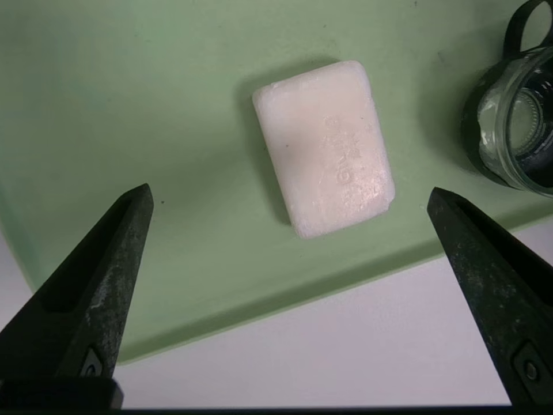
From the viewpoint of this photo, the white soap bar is 19.4cm away.
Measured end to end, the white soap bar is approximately 8.4cm.
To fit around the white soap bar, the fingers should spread 5.9cm.
